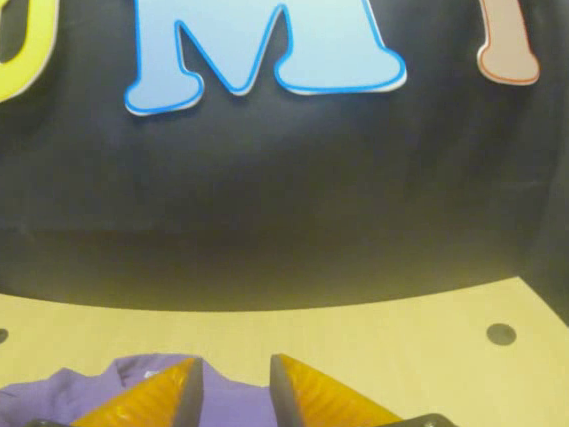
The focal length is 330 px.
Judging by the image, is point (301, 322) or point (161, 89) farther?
point (301, 322)

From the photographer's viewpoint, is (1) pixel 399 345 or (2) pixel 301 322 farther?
(2) pixel 301 322

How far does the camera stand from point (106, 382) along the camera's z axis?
30.5cm

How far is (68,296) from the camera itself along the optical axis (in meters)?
0.486

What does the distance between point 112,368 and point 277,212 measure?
0.323 m

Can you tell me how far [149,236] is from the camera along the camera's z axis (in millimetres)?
436

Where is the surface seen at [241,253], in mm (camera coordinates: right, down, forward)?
(-61, 65, 454)

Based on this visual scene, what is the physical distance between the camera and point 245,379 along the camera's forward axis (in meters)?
0.354

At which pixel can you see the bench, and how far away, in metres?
(439, 376), 0.328 metres

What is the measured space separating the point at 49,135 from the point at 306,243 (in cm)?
42.2

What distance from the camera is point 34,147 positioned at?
1.226 feet

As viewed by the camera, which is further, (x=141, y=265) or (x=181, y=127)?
(x=141, y=265)

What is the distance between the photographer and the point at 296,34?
0.330 m

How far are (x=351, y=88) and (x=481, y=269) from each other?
425 mm

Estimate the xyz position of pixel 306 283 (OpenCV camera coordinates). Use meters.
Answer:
(0.036, 0.121, 0.484)

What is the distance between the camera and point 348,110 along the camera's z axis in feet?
1.222

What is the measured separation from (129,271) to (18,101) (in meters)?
0.367

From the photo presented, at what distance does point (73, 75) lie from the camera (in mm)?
340
